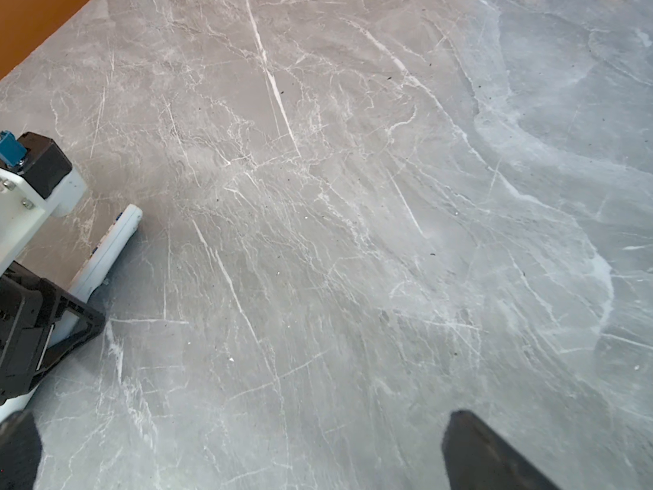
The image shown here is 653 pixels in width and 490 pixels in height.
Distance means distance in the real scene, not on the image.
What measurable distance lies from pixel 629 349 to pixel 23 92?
2.207 feet

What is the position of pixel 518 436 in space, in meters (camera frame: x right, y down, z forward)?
(0.103, 0.099, 0.262)

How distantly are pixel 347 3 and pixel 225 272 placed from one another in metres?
0.35

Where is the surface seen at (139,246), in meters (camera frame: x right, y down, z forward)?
(-0.171, 0.001, 0.339)

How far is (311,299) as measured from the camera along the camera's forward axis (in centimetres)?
30.6

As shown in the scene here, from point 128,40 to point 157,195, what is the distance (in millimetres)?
290

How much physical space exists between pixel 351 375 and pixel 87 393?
0.19m

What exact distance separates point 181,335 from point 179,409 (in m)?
0.05

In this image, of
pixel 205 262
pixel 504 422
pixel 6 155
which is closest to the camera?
pixel 6 155

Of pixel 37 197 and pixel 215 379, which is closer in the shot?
pixel 37 197

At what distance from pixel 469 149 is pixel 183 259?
25.7 centimetres

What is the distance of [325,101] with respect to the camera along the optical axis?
1.322ft

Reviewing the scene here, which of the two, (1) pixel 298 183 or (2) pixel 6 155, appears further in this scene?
(1) pixel 298 183

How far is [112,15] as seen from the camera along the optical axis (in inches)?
21.23

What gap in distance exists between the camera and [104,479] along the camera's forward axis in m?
0.26

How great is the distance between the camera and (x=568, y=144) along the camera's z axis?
355 mm

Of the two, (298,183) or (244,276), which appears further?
(298,183)

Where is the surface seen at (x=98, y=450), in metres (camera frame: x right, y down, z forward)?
(-0.158, 0.133, 0.264)

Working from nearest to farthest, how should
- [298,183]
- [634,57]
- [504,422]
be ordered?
[504,422] < [298,183] < [634,57]

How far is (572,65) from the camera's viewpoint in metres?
0.40

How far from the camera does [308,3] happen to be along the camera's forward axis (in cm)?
49.0

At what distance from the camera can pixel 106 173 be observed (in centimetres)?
38.5

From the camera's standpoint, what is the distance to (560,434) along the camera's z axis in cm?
26.2
